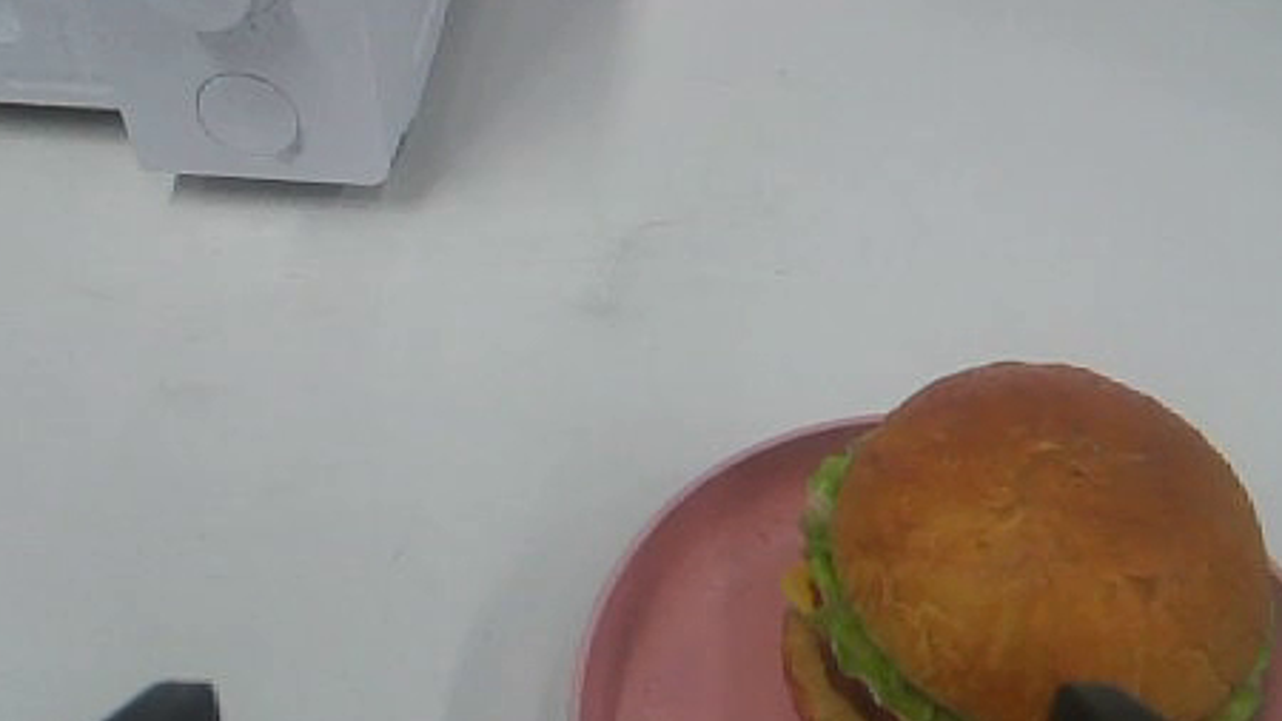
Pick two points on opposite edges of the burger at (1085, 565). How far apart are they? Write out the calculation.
Actual size ≈ 12.4 cm
Edge pixels: (797, 711), (1243, 487)
Size in pixels = √((1243 − 797)² + (711 − 487)²) = 499 px
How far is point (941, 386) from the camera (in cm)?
33.0
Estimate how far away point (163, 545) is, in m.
0.43
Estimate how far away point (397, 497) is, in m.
0.45
